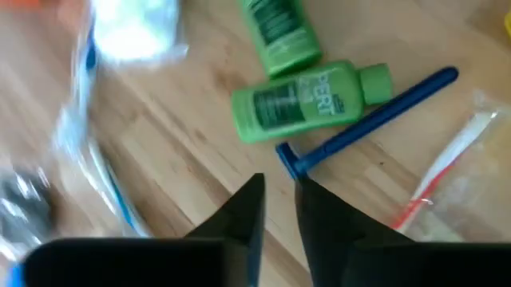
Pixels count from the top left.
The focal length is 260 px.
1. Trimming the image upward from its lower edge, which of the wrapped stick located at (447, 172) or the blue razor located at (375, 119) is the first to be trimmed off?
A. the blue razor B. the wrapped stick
B.
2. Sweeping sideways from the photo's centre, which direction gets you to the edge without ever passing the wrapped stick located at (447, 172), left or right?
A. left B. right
A.
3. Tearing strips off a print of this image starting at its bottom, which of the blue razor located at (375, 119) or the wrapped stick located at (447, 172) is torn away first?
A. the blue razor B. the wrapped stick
B.
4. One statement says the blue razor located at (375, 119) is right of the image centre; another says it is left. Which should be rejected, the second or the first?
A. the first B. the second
B.
